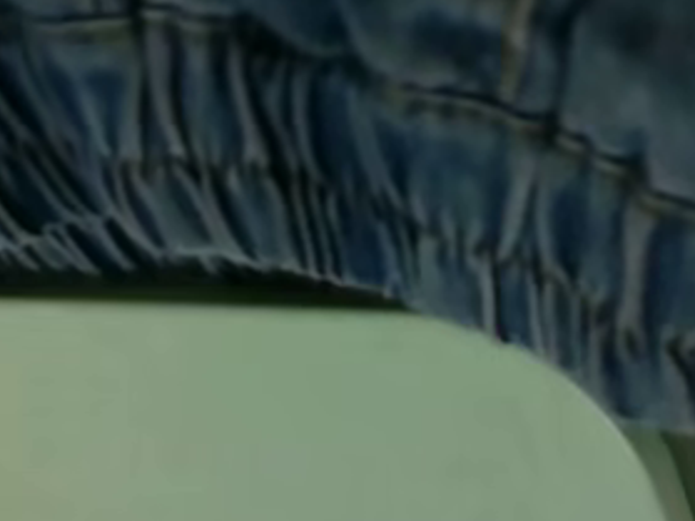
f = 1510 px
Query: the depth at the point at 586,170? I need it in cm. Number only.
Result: 21.4
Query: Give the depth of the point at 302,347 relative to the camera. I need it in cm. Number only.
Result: 30.6
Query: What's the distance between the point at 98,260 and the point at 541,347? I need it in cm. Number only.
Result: 12.1
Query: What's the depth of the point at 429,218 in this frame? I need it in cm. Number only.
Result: 24.2
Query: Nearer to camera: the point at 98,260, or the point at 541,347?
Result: point at 541,347
